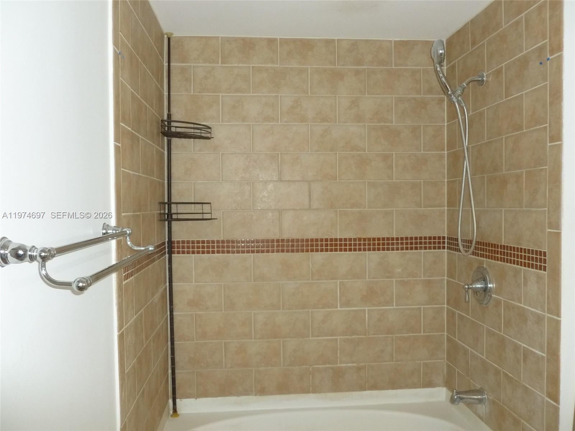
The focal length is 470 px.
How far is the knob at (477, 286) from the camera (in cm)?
212.1
